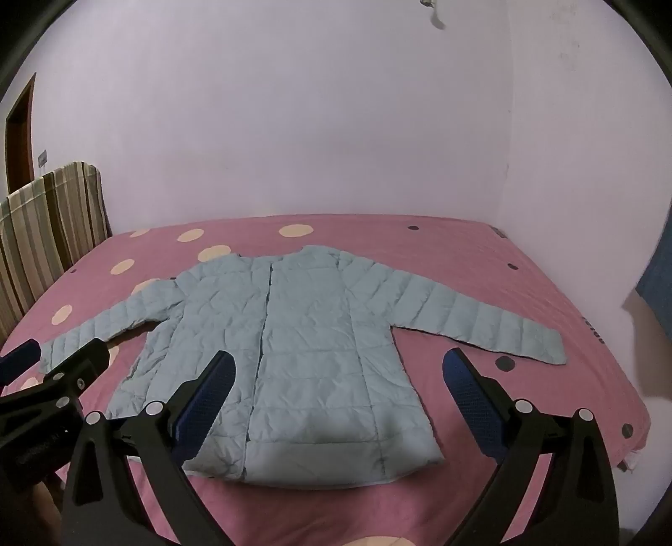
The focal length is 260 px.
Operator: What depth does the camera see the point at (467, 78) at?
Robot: 687 millimeters, roughly.
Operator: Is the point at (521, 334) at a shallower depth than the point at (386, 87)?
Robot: yes
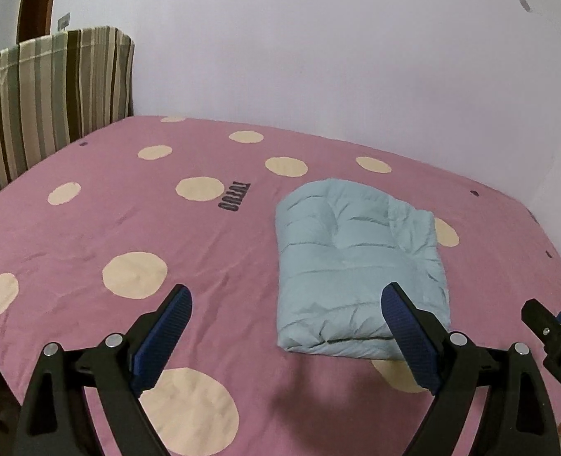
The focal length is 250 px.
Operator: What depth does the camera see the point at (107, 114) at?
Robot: 878 millimeters, roughly.
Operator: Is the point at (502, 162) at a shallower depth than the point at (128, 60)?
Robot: yes
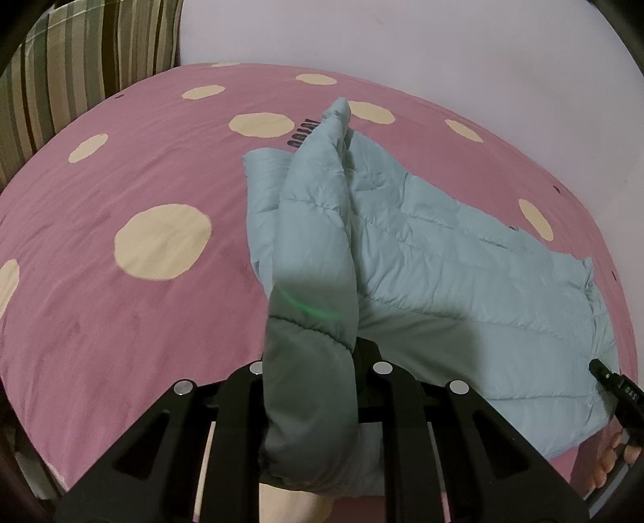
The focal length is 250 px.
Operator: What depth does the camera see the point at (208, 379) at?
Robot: 150 millimeters, roughly.
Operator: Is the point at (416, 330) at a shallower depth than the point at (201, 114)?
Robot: yes
